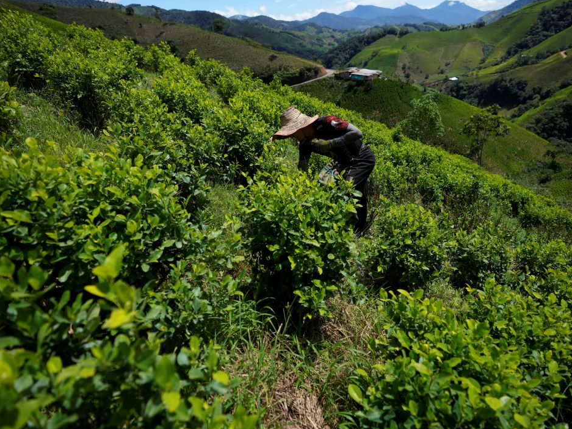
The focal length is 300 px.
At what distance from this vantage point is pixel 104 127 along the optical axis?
249 inches

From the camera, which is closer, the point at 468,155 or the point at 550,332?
the point at 550,332

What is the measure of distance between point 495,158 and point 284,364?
66.0 metres

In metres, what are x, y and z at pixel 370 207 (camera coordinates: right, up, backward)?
(1.93, 0.16, -6.78)

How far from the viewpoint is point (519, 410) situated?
1.75 m

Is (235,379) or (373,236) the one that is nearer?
(235,379)

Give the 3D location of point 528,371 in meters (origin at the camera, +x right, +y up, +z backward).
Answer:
(2.10, -1.35, -2.59)

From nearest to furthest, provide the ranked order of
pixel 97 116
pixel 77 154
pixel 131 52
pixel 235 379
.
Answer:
pixel 235 379
pixel 77 154
pixel 97 116
pixel 131 52

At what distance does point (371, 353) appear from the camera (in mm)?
2875

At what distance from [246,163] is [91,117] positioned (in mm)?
3422

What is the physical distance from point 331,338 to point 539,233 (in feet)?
37.5

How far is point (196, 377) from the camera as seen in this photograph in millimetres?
1350

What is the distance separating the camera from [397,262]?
13.4 feet

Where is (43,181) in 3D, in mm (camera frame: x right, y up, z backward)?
(-1508, 210, -1961)

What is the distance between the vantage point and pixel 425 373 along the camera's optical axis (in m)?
1.76

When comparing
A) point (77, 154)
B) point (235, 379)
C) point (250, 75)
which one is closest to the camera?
point (235, 379)

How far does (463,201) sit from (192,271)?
918 centimetres

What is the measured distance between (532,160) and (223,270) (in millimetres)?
73723

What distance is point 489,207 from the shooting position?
9533mm

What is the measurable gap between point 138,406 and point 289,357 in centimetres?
166

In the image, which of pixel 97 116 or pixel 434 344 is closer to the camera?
pixel 434 344

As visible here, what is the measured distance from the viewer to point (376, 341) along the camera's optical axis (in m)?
2.43

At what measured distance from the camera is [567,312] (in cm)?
309
